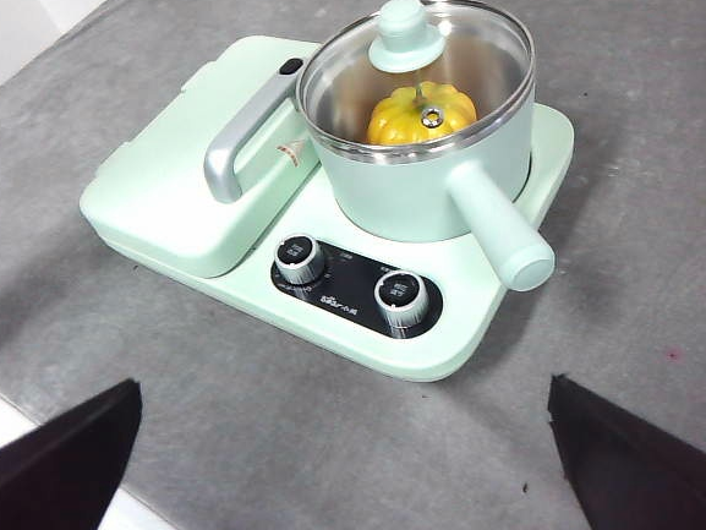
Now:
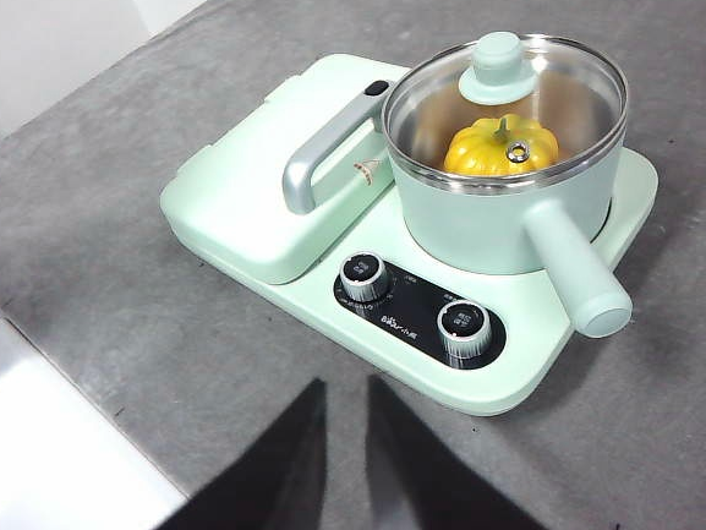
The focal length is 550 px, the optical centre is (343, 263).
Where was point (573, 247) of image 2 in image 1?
[494, 206]
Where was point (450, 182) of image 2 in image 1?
[373, 154]
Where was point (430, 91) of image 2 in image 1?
[343, 65]
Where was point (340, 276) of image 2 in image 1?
[275, 261]
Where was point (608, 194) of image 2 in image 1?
[527, 150]
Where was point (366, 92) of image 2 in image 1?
[281, 71]
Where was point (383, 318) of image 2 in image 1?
[323, 298]
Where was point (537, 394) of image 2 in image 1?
[480, 353]
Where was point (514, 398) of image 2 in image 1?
[457, 359]
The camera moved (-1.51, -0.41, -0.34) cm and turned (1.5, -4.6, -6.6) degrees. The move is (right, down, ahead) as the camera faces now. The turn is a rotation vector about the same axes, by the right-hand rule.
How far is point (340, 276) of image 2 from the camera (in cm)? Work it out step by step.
In image 1: (275, 261)
Lens distortion: small
With the camera's turn undone = (275, 261) rotated by (-1.5, 4.6, 6.6) degrees = (319, 270)
Shift in x = 319 - 340 = -21 px
Pixels from centre = 319 - 343 = -24 px
Depth = (focal length * move right - pixels from centre * move ahead) / shift = (550 * (-1.51) - (-24) * (-0.34)) / (-21) = (-830.5 - 8.16) / (-21) = -838.66 / (-21) = 39.9 cm
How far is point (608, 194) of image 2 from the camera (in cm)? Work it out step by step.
In image 1: (527, 150)
Lens distortion: small
With the camera's turn undone = (527, 150) rotated by (-1.5, 4.6, 6.6) degrees = (588, 187)
Shift in x = 588 - 608 = -20 px
Pixels from centre = 588 - 343 = 245 px
Depth = (focal length * move right - pixels from centre * move ahead) / shift = (550 * (-1.51) - 245 * (-0.34)) / (-20) = (-830.5 - (-83.3)) / (-20) = -747.2 / (-20) = 37.4 cm
